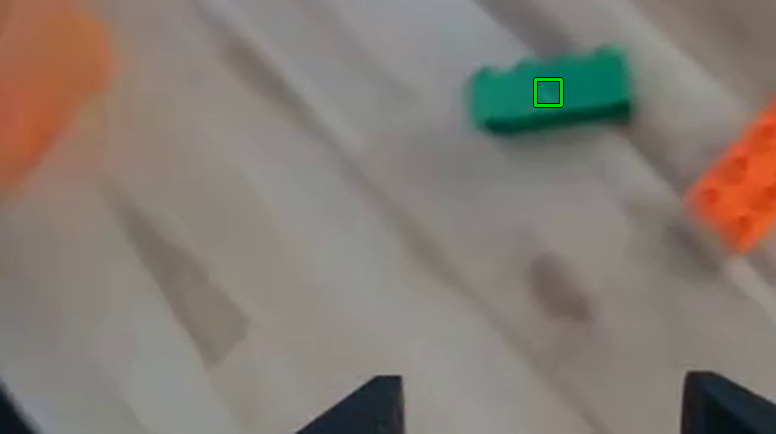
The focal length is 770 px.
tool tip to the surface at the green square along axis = 22cm
